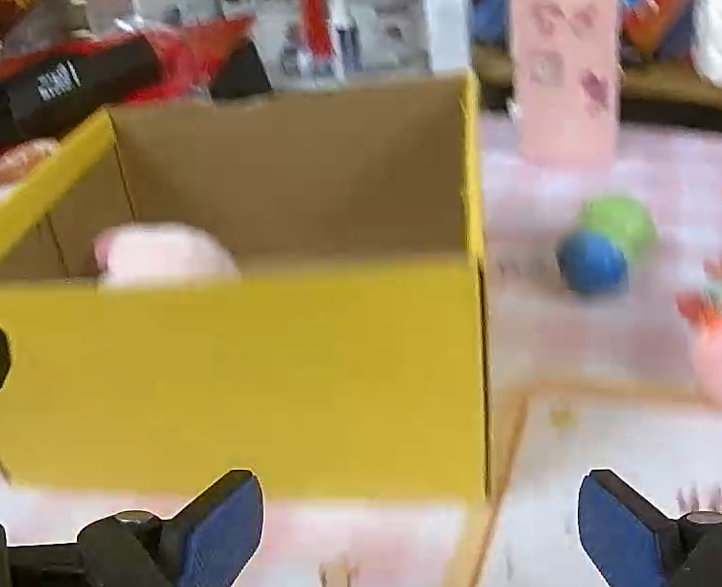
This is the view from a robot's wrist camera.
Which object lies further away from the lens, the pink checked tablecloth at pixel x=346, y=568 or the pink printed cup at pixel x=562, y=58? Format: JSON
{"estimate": "pink printed cup"}

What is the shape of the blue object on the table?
Round, like a ball.

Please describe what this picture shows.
The picture shows a gripper's two jaws above a table with a pink checked covering, on which there are an open yellow box holding a pale pink object, a blue ball, a green ball and a pink printed container, with various items in the background.

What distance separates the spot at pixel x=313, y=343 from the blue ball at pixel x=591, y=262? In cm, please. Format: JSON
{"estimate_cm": 19.8}

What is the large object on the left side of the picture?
It is an open box with a yellow exterior and a brown interior.

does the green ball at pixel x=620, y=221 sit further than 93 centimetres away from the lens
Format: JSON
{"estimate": false}

